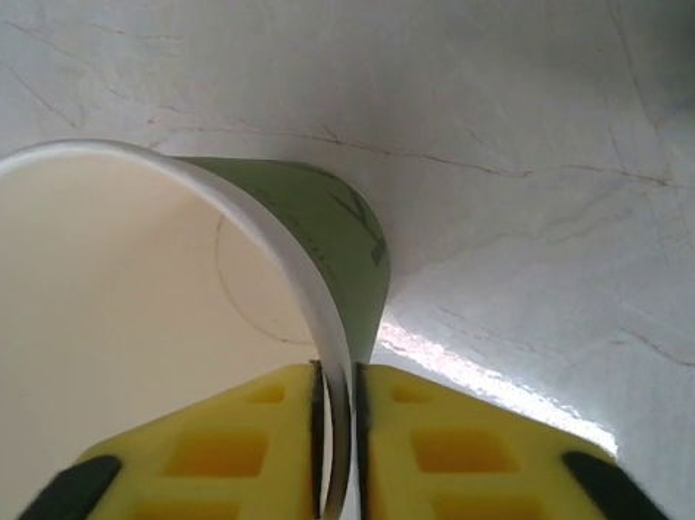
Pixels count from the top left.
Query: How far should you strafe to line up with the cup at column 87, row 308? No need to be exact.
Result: left by 6 centimeters
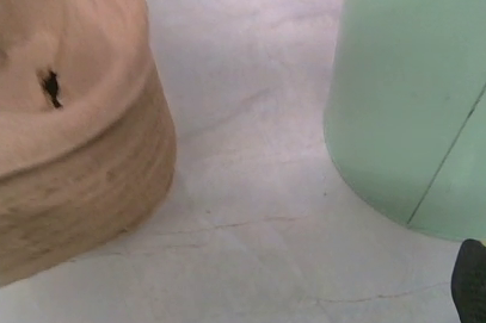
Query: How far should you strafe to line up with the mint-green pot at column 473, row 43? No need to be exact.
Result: right by 6 centimeters
